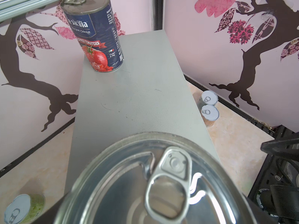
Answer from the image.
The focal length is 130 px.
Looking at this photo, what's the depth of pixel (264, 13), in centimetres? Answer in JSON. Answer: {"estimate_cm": 37}
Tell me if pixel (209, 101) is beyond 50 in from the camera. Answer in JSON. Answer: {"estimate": false}
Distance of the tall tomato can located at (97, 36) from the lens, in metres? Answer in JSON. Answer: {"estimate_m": 0.20}
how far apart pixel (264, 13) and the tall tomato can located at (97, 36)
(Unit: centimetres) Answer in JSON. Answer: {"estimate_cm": 51}
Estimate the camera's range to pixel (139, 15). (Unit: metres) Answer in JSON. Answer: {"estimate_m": 0.60}
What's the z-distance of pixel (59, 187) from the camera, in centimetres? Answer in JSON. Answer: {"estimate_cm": 49}
